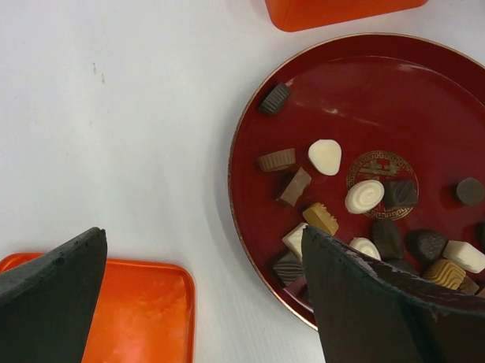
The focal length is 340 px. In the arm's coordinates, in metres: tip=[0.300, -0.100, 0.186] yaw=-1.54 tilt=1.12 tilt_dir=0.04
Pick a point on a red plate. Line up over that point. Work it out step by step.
Red plate: at (426, 118)
Where the gripper would land: (211, 254)
Offset right in the picture ≈ 0.219 m
Offset up in the picture ≈ 0.132 m
Picture right, in the arm's axes = (cos(yaw), sin(yaw)) = (cos(-1.54), sin(-1.54)) = (0.031, -1.000)
Picture up, in the arm's axes = (-sin(yaw), cos(yaw)) = (1.000, 0.031)
Move = offset right × picture right + offset up × picture up = 0.219 × (0.031, -1.000) + 0.132 × (1.000, 0.031) = (0.139, -0.215) m
Goal = tip + move = (0.300, -0.100) + (0.139, -0.215) = (0.439, -0.315) m
Distance to move = √(0.139² + (-0.215)²) = 0.256 m
Lined up to begin with (within 0.02 m)? 0.256 ≥ 0.02, so no
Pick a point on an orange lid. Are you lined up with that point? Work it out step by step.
Orange lid: at (139, 344)
Where the gripper would land: (211, 254)
Offset right in the picture ≈ -0.063 m
Offset up in the picture ≈ -0.078 m
Picture right, in the arm's axes = (cos(yaw), sin(yaw)) = (cos(-1.54), sin(-1.54)) = (0.031, -1.000)
Picture up, in the arm's axes = (-sin(yaw), cos(yaw)) = (1.000, 0.031)
Move = offset right × picture right + offset up × picture up = -0.063 × (0.031, -1.000) + (-0.078) × (1.000, 0.031) = (-0.080, 0.061) m
Goal = tip + move = (0.300, -0.100) + (-0.080, 0.061) = (0.220, -0.039) m
Distance to move = √((-0.080)² + 0.061²) = 0.101 m
Lined up (within 0.02 m)? 0.101 ≥ 0.02, so no
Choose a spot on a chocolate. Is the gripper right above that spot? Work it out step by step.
Chocolate: at (300, 181)
Where the gripper would land: (211, 254)
Offset right in the picture ≈ 0.082 m
Offset up in the picture ≈ 0.063 m
Picture right, in the arm's axes = (cos(yaw), sin(yaw)) = (cos(-1.54), sin(-1.54)) = (0.031, -1.000)
Picture up, in the arm's axes = (-sin(yaw), cos(yaw)) = (1.000, 0.031)
Move = offset right × picture right + offset up × picture up = 0.082 × (0.031, -1.000) + 0.063 × (1.000, 0.031) = (0.066, -0.080) m
Goal = tip + move = (0.300, -0.100) + (0.066, -0.080) = (0.366, -0.180) m
Distance to move = √(0.066² + (-0.080)²) = 0.104 m
Lined up (within 0.02 m)? 0.104 ≥ 0.02, so no
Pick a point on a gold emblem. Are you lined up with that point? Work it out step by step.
Gold emblem: at (382, 165)
Where the gripper would land: (211, 254)
Offset right in the picture ≈ 0.168 m
Offset up in the picture ≈ 0.083 m
Picture right, in the arm's axes = (cos(yaw), sin(yaw)) = (cos(-1.54), sin(-1.54)) = (0.031, -1.000)
Picture up, in the arm's axes = (-sin(yaw), cos(yaw)) = (1.000, 0.031)
Move = offset right × picture right + offset up × picture up = 0.168 × (0.031, -1.000) + 0.083 × (1.000, 0.031) = (0.088, -0.165) m
Goal = tip + move = (0.300, -0.100) + (0.088, -0.165) = (0.388, -0.265) m
Distance to move = √(0.088² + (-0.165)²) = 0.187 m
Lined up (within 0.02 m)? 0.187 ≥ 0.02, so no
